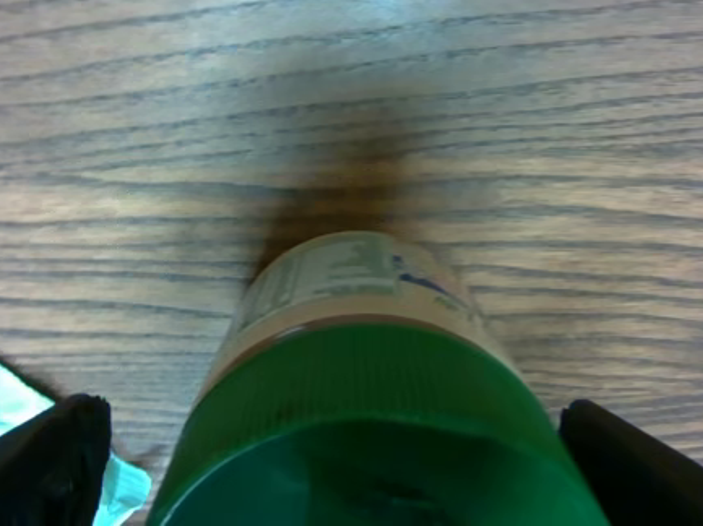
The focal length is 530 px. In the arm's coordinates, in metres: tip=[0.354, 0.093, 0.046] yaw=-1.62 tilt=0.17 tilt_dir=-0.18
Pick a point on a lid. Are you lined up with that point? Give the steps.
Lid: pixel (370, 426)
Spot straight below the gripper: (332, 308)
Gap right in the picture ≈ 0.004 m
Gap up in the picture ≈ 0.017 m (measured parallel to the ground, though from here the point appears below the landing spot)
Picture right, in the arm's axes = (cos(yaw), sin(yaw)) = (cos(-1.62), sin(-1.62)) = (-0.049, -0.999)
Picture up, in the arm's axes = (-sin(yaw), cos(yaw)) = (0.999, -0.049)
Move = gap right × picture right + gap up × picture up = 0.004 × (-0.049, -0.999) + 0.017 × (0.999, -0.049) = (0.017, -0.005) m
New position = tip + move = (0.354, 0.093) + (0.017, -0.005) = (0.371, 0.088) m
Distance to move = √(0.017² + (-0.005)²) = 0.018 m
Lined up (within 0.02 m)? 0.018 < 0.02, so yes
